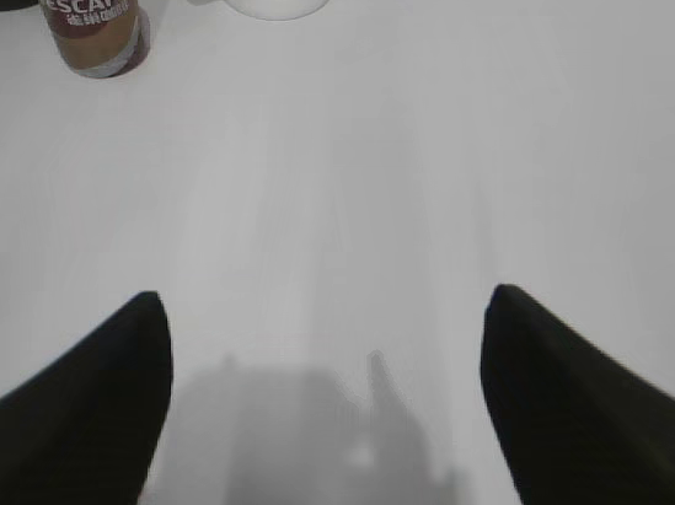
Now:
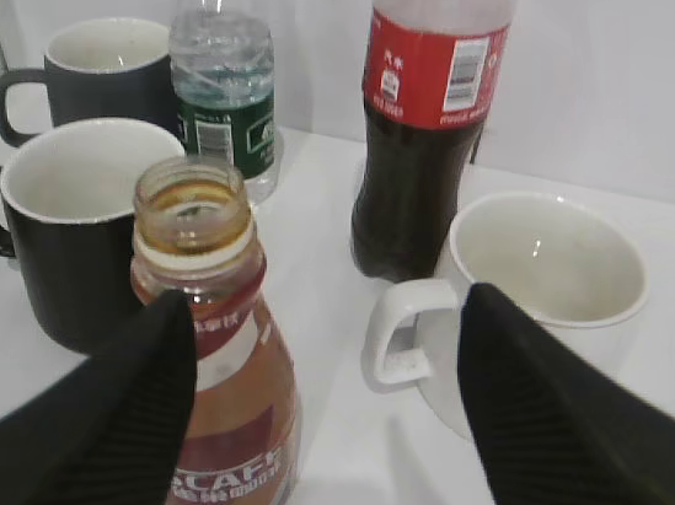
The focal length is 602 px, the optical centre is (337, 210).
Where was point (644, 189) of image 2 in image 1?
out of view
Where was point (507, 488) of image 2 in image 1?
on the gripper
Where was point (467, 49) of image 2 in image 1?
out of view
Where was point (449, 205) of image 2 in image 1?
out of view
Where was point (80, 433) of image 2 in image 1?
on the gripper
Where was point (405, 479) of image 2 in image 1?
[215, 38]
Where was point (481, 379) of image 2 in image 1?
on the gripper
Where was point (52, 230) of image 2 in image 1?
out of view
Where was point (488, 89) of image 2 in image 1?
out of view
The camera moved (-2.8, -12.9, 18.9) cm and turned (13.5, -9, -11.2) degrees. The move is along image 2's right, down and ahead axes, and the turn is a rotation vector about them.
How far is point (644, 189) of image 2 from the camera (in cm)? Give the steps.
Match in image 1: out of view, so can't triangulate
Depth by eye ≈ 39.1 cm
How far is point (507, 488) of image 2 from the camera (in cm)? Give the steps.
Match in image 1: it moves with the camera, so can't triangulate
Depth by eye ≈ 9.5 cm
